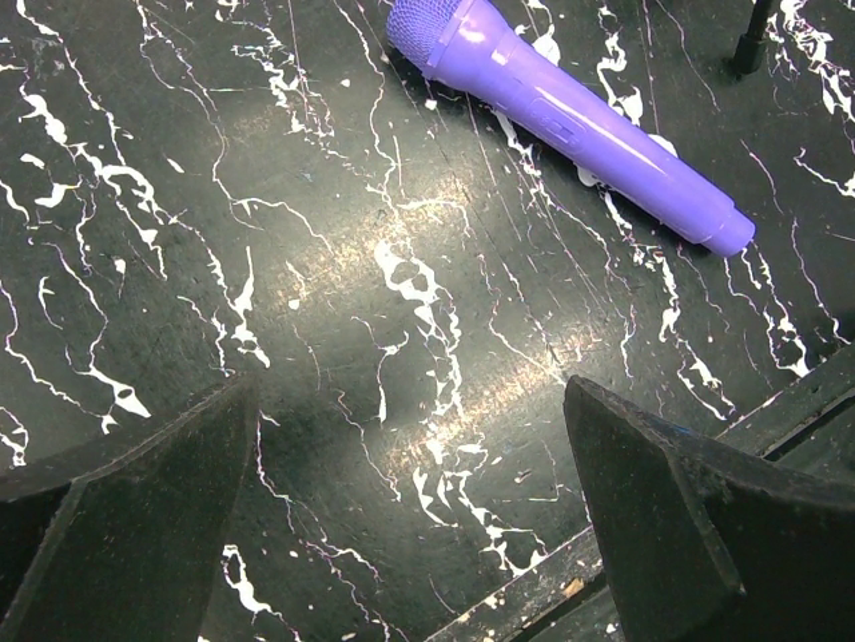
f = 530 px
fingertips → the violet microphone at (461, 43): 192 mm
